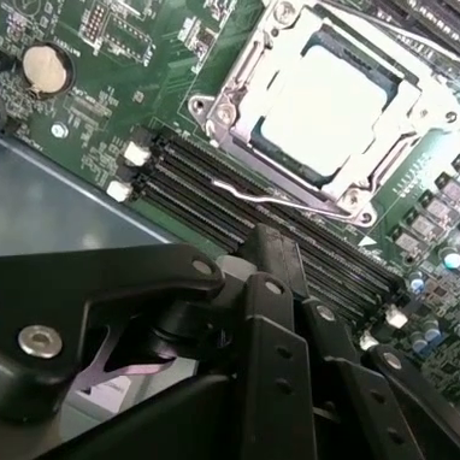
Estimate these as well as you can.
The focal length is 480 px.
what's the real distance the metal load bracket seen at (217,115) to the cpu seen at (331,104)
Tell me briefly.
Around 50 millimeters.
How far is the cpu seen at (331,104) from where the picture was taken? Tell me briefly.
Maybe 200 millimeters.
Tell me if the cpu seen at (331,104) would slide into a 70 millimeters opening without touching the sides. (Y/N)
Y
